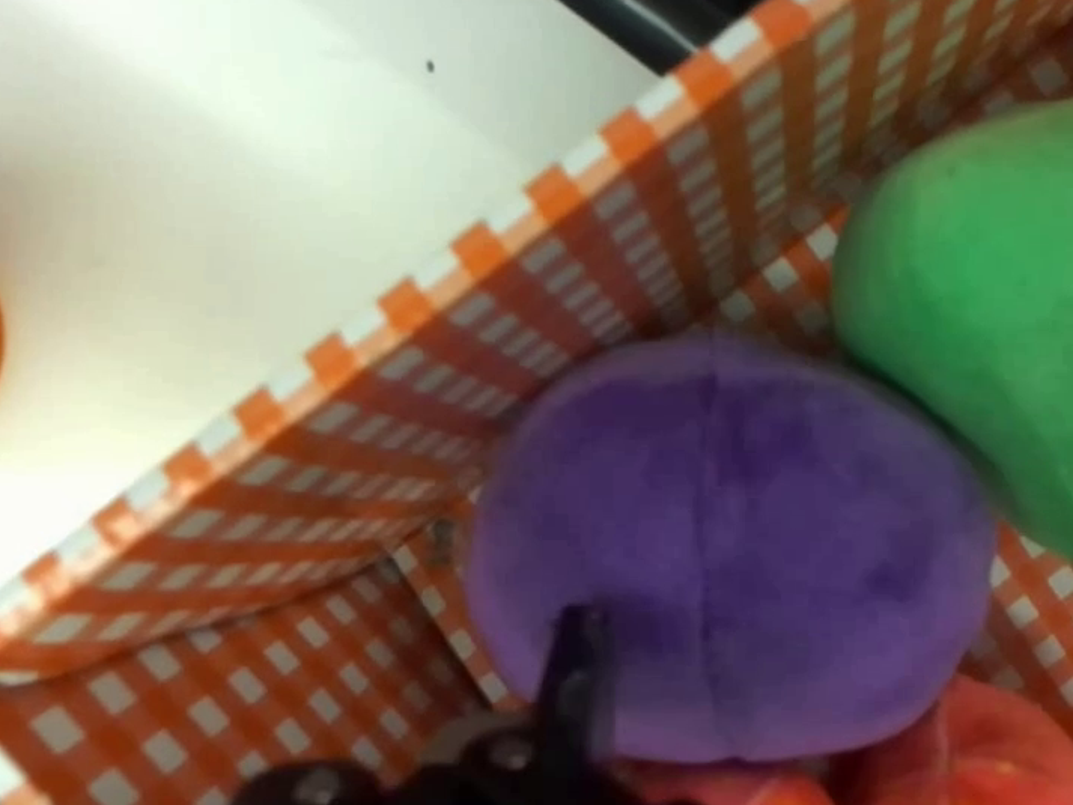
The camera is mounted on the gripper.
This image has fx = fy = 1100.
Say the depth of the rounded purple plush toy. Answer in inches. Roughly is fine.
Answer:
Around 6 inches
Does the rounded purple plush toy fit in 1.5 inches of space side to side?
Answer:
No
